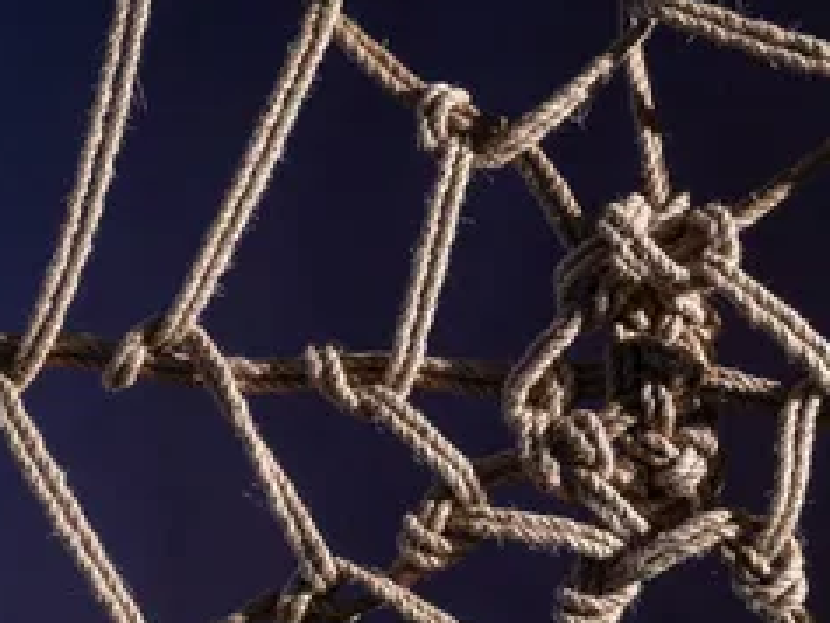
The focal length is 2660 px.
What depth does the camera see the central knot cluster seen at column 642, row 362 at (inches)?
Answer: about 33.2 in
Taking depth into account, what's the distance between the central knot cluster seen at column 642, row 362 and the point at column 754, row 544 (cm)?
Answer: about 6.8 cm
